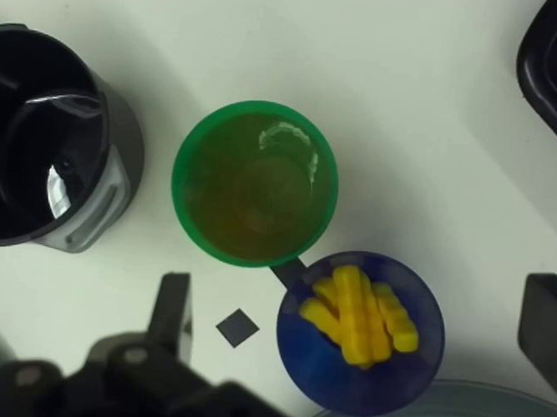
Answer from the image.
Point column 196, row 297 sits 14.9 inches from the camera.
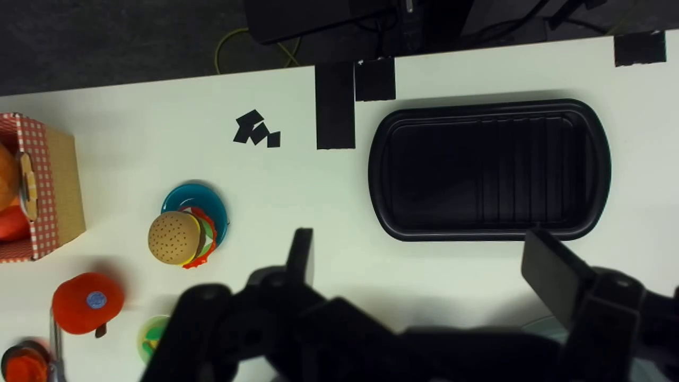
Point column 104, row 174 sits 21.6 inches from the camera.
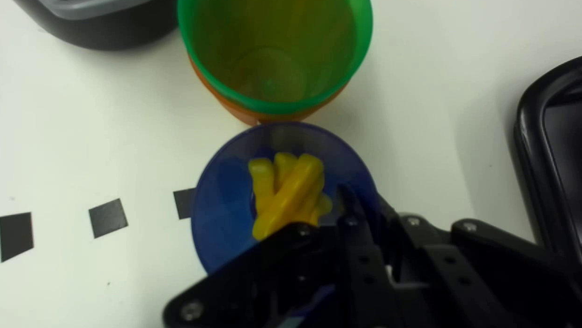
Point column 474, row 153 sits 9.2 inches from the camera.
